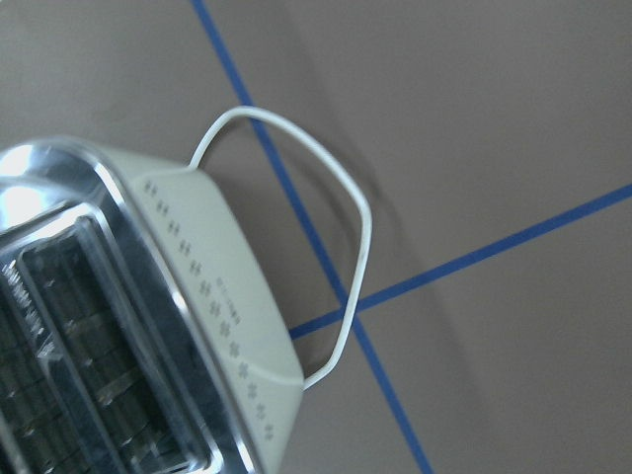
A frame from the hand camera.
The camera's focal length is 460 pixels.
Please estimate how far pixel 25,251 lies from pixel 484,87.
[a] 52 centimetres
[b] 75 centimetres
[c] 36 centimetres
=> c
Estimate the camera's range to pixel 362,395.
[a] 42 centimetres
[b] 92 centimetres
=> a
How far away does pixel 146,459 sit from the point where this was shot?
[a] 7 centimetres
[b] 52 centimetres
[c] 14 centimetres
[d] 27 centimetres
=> d
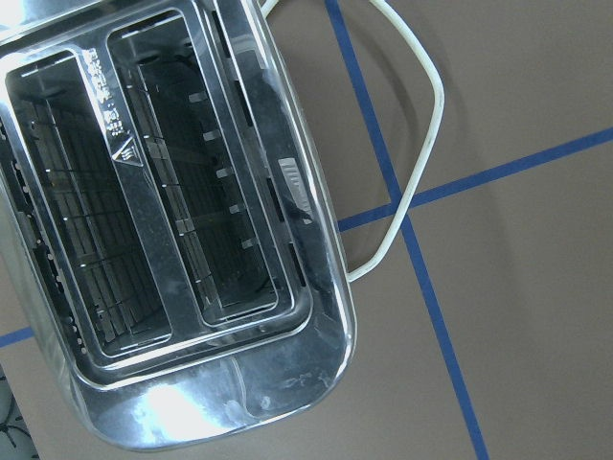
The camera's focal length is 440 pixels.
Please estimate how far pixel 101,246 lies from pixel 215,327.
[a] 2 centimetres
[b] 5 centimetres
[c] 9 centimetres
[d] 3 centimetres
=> c
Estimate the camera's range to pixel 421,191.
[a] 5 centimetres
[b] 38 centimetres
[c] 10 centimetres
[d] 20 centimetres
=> b
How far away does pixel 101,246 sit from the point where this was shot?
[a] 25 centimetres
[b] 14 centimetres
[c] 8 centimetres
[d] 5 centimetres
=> a
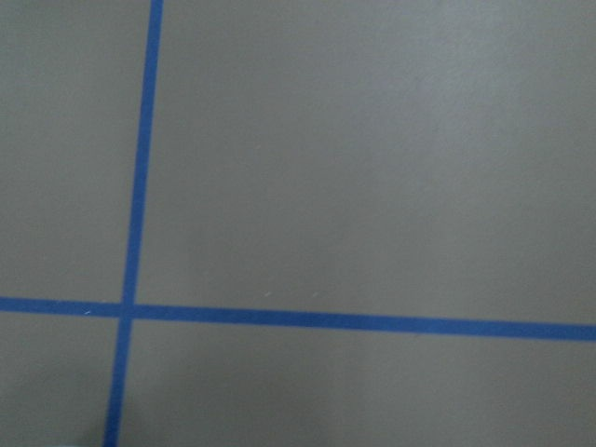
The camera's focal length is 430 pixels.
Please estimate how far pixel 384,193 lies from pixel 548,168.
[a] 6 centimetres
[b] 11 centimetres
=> b
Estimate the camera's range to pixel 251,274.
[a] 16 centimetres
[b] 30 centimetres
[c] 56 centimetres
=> b
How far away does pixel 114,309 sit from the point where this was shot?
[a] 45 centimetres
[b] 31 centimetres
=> b
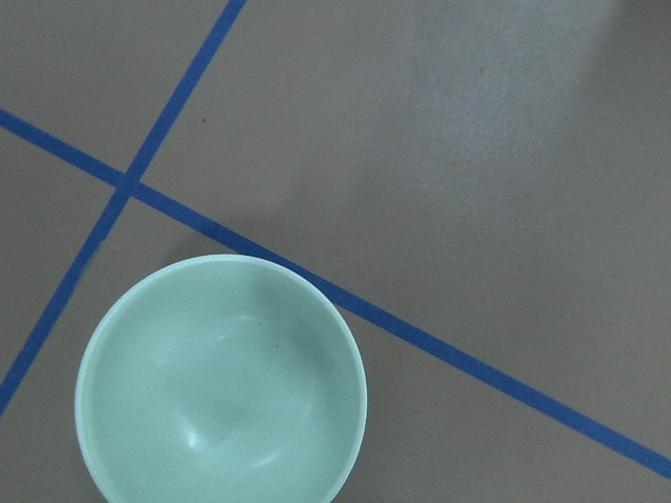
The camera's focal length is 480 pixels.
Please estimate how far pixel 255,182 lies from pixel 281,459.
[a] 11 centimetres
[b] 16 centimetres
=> b
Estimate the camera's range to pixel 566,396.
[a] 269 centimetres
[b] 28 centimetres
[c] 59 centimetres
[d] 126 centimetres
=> b
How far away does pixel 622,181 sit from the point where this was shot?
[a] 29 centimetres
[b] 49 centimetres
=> a
